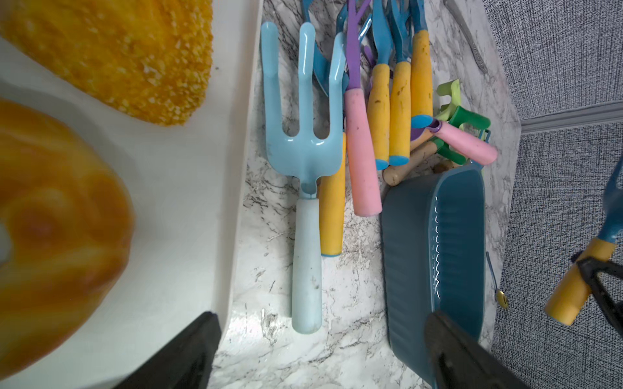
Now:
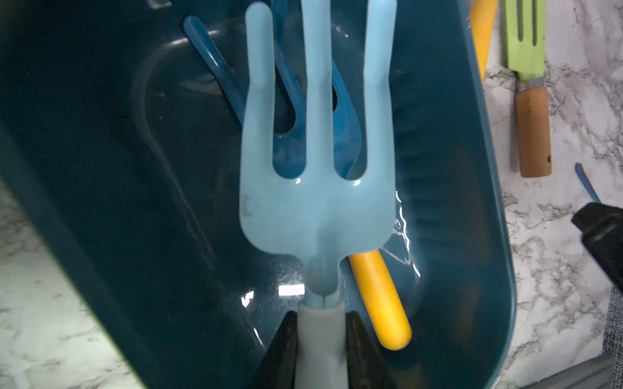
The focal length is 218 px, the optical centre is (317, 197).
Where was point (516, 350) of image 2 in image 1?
hidden
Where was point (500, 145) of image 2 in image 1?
hidden
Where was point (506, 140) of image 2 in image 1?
hidden
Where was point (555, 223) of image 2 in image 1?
hidden
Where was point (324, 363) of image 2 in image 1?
moved
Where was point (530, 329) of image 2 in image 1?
hidden
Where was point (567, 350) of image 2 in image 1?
hidden
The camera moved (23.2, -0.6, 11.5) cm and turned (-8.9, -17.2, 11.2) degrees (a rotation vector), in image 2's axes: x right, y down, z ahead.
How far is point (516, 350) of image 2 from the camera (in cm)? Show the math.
Same point in image 1: hidden, so can't triangulate
Depth ≈ 25.5 cm
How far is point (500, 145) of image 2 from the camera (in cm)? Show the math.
Same point in image 1: hidden, so can't triangulate
Depth ≈ 21.2 cm
